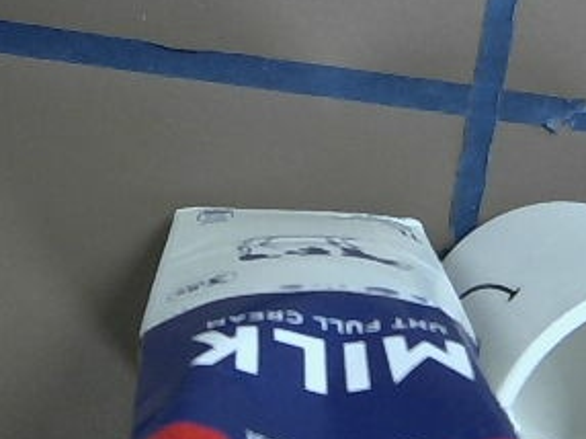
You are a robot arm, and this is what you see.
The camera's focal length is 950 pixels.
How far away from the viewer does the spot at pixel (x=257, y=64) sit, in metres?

0.284 metres

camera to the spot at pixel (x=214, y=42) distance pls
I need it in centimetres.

28.1 centimetres

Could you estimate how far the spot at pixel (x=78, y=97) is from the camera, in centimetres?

28.0 centimetres

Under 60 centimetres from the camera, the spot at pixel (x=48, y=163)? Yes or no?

yes

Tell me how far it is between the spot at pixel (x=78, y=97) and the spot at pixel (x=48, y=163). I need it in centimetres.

2.2 centimetres

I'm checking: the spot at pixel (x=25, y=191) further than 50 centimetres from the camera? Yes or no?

no

